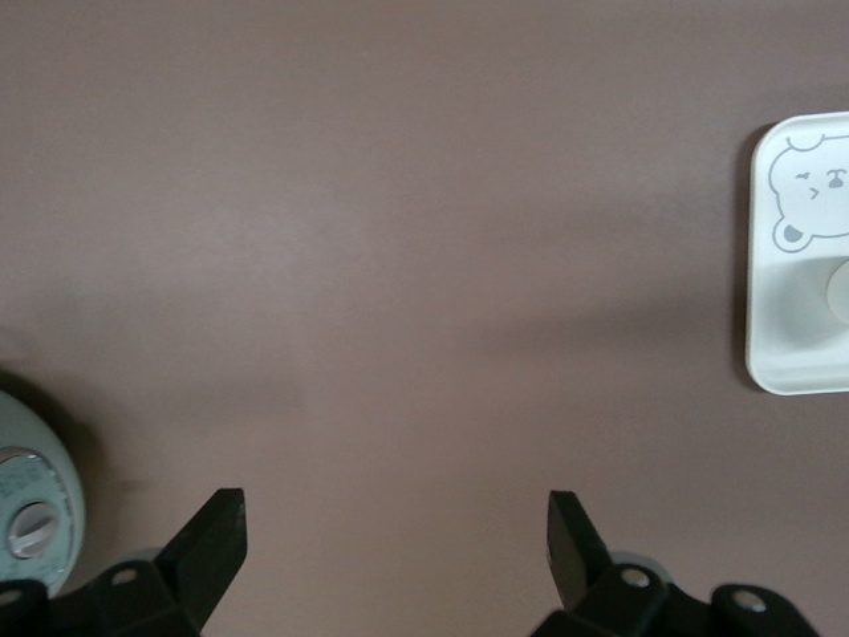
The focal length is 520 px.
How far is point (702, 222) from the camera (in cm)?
41.6
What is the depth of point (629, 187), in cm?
41.4
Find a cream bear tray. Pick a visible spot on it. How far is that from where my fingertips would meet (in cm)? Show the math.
Where the fingertips would meet: pixel (396, 518), depth ≈ 16.4 cm
Cream bear tray: pixel (797, 348), depth ≈ 42.8 cm
Ahead = object depth − fingertip depth = 42.8 − 16.4 = 26.4 cm
Right of the fingertips ≈ 32.0 cm
Down from the fingertips ≈ -4.2 cm
Total distance = √(ahead² + right² + down²) = √(26.4² + 32.0² + (-4.2)²) = 41.7 cm
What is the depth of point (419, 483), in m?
0.466
